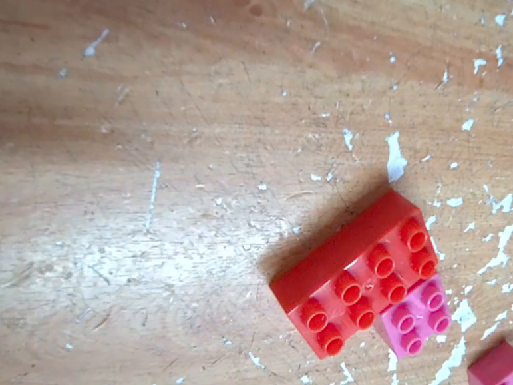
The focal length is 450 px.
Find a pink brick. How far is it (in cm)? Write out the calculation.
Pixel: (416, 319)
Edges: (388, 343), (445, 296)
Size in pixels = sqrt((445 - 388)^2 + (343 - 296)^2) = 74 px
Physical size ≈ 3.2 cm
Depth = focal length * physical size / size in pixels = 450 * 3.2 / 74 = 19.5 cm
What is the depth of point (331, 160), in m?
0.166
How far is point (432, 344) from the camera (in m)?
0.248
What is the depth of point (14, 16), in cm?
10.8
